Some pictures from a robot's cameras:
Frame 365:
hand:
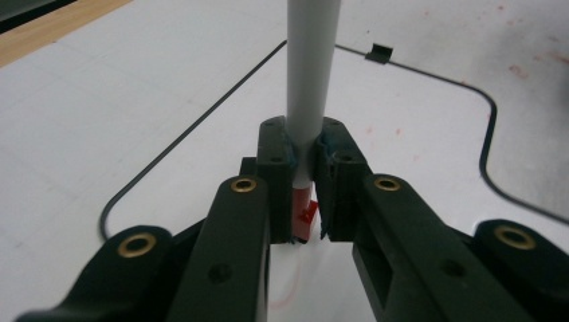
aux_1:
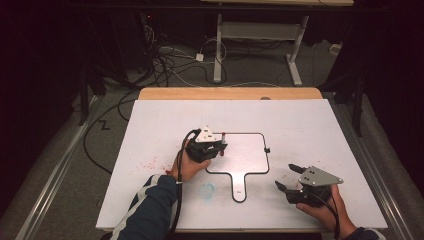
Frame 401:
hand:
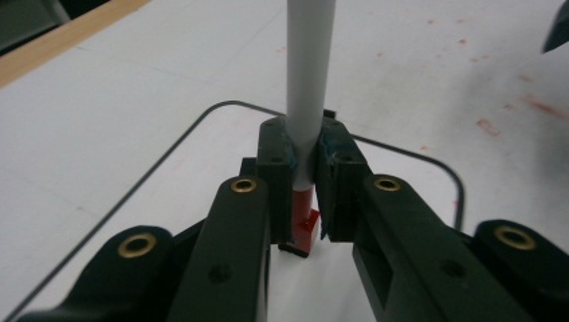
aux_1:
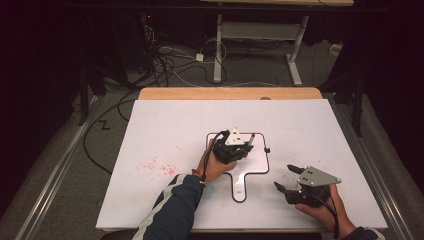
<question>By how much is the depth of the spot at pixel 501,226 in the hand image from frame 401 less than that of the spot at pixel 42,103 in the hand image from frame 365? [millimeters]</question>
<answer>136 millimeters.</answer>
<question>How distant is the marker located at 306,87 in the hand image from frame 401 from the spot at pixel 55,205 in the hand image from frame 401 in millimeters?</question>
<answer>Approx. 159 millimeters.</answer>
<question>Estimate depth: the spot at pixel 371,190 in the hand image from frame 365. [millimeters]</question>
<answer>Approx. 74 millimeters.</answer>
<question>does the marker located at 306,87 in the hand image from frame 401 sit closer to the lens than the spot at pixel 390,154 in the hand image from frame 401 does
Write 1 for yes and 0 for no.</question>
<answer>1</answer>
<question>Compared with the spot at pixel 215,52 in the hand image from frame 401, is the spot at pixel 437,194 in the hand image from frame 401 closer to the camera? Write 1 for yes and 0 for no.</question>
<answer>1</answer>
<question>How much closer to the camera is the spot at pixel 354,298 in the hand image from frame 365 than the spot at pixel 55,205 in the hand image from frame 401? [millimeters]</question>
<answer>39 millimeters.</answer>
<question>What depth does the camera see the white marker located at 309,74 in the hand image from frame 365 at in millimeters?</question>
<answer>Approx. 82 millimeters.</answer>
